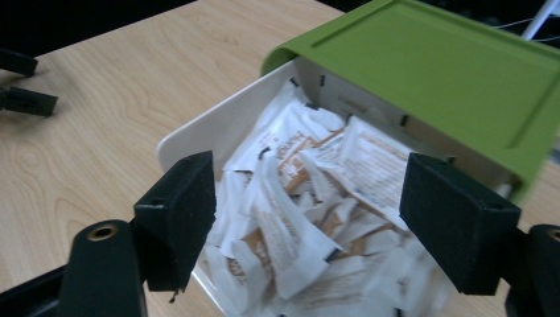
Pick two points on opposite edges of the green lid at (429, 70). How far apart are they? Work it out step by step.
Real span ~ 13.6 cm
Edges: (330, 21), (553, 133)
Span in pixels = sqrt((553 - 330)**2 + (133 - 21)**2) = 250 px
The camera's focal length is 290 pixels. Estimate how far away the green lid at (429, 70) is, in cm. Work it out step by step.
Depth = focal length * real span / span in pixels = 290 * 13.6 / 250 = 15.8 cm
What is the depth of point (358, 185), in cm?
16.5
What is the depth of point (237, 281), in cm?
14.7
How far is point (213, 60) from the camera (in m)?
0.39
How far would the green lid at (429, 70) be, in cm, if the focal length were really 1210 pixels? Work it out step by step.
Depth = focal length * real span / span in pixels = 1210 * 13.6 / 250 = 65.8 cm
